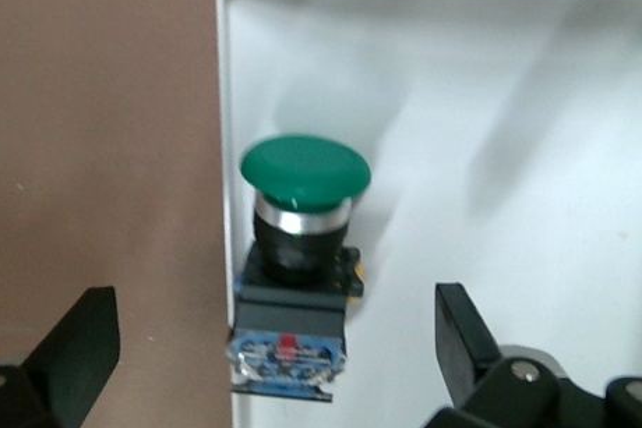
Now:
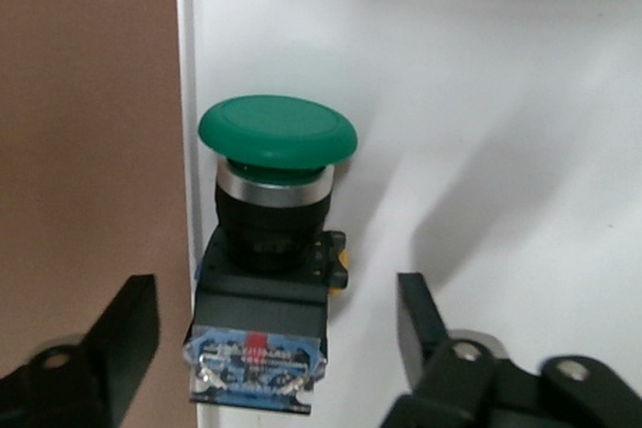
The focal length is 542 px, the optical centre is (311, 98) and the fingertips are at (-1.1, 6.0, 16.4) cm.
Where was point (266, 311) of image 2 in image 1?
[295, 316]
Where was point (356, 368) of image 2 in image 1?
[368, 362]
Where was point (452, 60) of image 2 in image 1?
[450, 101]
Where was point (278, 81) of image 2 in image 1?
[302, 122]
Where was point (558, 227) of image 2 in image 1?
[541, 244]
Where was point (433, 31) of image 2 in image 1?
[433, 76]
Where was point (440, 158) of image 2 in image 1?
[439, 185]
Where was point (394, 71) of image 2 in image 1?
[400, 111]
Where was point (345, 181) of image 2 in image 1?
[360, 206]
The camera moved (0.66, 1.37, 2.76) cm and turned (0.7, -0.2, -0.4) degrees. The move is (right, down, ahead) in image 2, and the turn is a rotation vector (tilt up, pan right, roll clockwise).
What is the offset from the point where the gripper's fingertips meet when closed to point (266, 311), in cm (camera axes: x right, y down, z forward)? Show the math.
In image 1: (295, 316)
Lens distortion: small
Corrected for the turn = (295, 316) rotated by (-0.7, 0.2, 0.4) degrees = (295, 324)
Shift in x = 295 − 266 = 29 px
Pixels from centre = 295 − 311 = -16 px
Depth = (focal length × move right − pixels from centre × move ahead) ÷ shift = (542 × 0.66 − (-16) × 2.76) ÷ 29 = (357.72 − (-44.16)) ÷ 29 = 401.88 ÷ 29 = 13.9 cm
Right of the camera = (x − centre x) × depth ÷ focal length = (266 − 311) × 13.9 ÷ 542 = -1.2 cm
Down from the camera = (y − centre y) × depth ÷ focal length = (311 − 98) × 13.9 ÷ 542 = 5.5 cm
Offset = (right, down, depth) − fingertips = (-1.2, 5.5, 13.9) − (-1.1, 6.0, 16.4) = (-0.1, -0.5, -2.5) cm
Between the fingers? yes
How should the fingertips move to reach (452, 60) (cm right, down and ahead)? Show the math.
In image 1: (450, 101)
Lens distortion: small
Corrected for the turn = (450, 101) rotated by (-0.7, 0.2, 0.4) degrees = (452, 109)
Shift in y = 109 − 60 = 49 px
Pixels from centre = 109 − 98 = 11 px
Depth = (focal length × move down − pixels from centre × move ahead) ÷ shift = (542 × 1.37 − 11 × 2.76) ÷ 49 = (742.54 − 30.36) ÷ 49 = 712.18 ÷ 49 = 14.5 cm
Right of the camera = (x − centre x) × depth ÷ focal length = (452 − 311) × 14.5 ÷ 542 = 3.8 cm
Down from the camera = (y − centre y) × depth ÷ focal length = (60 − 98) × 14.5 ÷ 542 = -1.0 cm
Offset = (right, down, depth) − fingertips = (3.8, -1.0, 14.5) − (-1.1, 6.0, 16.4) = (4.9, -7.0, -1.9) cm
Between the fingers? no
